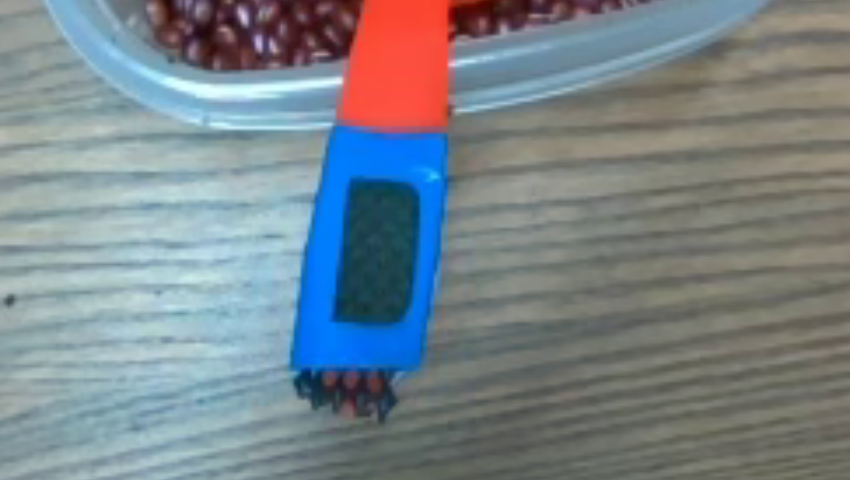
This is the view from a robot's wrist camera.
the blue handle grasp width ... 22 millimeters
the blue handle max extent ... 43 millimeters
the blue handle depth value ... 194 millimeters
